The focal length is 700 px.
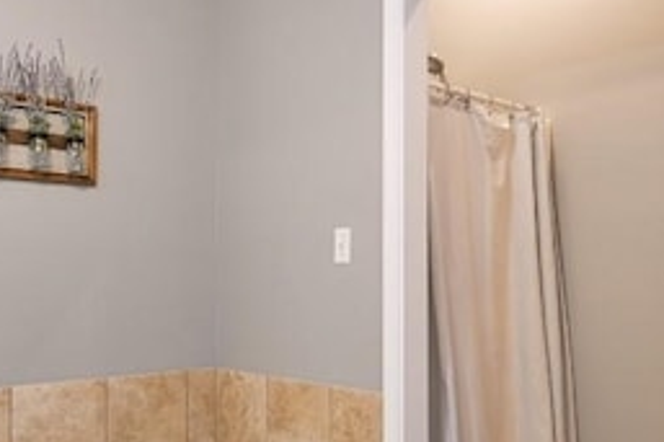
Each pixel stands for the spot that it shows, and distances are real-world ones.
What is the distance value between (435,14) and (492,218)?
3.22 feet

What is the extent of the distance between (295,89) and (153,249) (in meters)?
0.77

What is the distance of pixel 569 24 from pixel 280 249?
140cm

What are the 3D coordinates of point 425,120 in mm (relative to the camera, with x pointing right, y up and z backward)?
(263, 281, -2113)

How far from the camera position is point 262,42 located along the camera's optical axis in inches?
102

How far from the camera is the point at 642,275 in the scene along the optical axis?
2.52 m

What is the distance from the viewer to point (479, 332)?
238cm

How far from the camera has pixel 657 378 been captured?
246 cm

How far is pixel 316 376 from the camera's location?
7.46ft

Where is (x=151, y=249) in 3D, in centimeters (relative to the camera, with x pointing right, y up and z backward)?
(-67, -11, -255)

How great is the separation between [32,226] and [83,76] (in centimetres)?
55

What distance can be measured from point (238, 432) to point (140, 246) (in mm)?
778

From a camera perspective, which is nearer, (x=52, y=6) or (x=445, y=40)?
(x=52, y=6)

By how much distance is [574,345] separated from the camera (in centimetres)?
270

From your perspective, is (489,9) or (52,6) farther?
(489,9)

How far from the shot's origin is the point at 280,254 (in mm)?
2454

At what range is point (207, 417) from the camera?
2.62 metres

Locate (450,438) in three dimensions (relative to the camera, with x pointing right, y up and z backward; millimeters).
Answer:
(372, -697, -2187)

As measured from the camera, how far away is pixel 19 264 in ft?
7.30

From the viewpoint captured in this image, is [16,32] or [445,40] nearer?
[16,32]

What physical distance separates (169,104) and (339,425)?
52.7 inches
